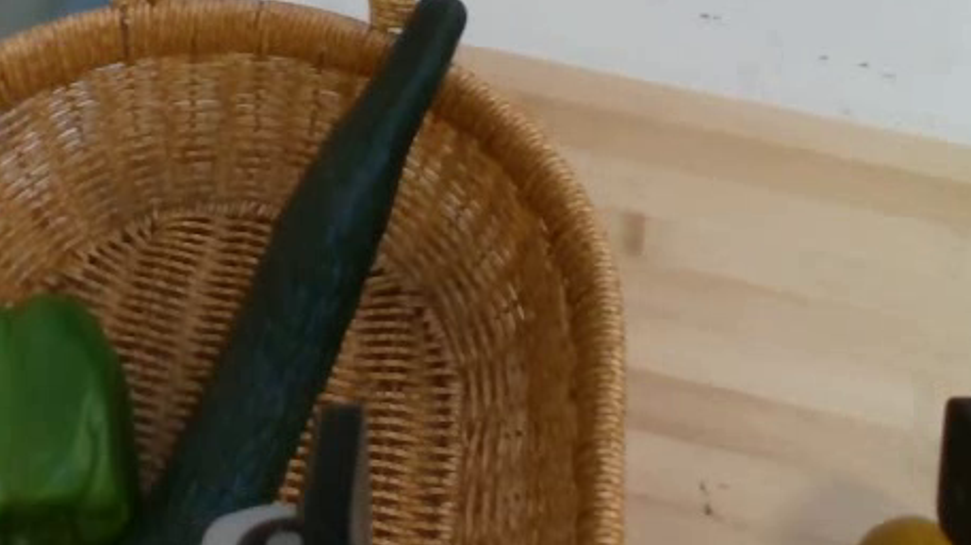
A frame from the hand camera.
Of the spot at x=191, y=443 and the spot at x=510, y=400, the spot at x=510, y=400 is lower.
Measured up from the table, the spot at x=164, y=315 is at 2 cm.
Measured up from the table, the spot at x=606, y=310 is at 8 cm.
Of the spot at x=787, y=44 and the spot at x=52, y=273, the spot at x=787, y=44 is lower.
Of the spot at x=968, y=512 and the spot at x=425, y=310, the spot at x=968, y=512 is higher.
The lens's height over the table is 42 cm.
